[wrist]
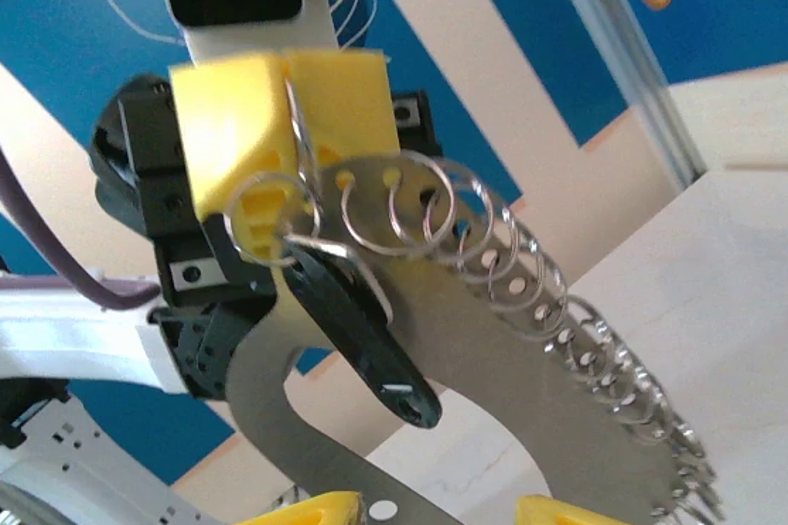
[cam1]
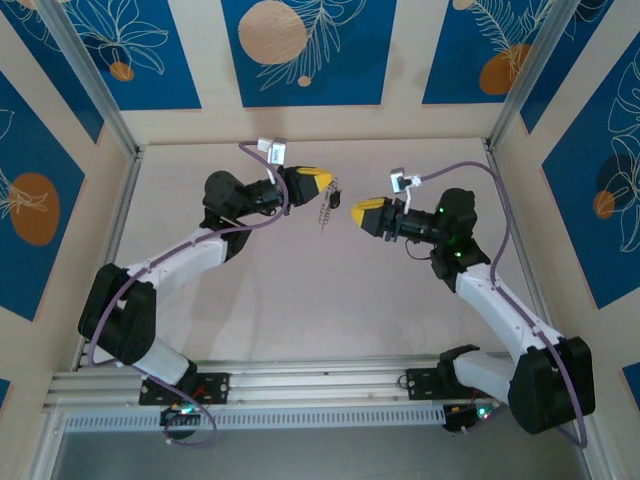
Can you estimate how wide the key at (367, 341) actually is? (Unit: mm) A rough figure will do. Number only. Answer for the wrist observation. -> 12
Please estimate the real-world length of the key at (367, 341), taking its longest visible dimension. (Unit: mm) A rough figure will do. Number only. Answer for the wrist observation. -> 50
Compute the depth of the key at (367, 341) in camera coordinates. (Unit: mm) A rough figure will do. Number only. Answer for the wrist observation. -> 115
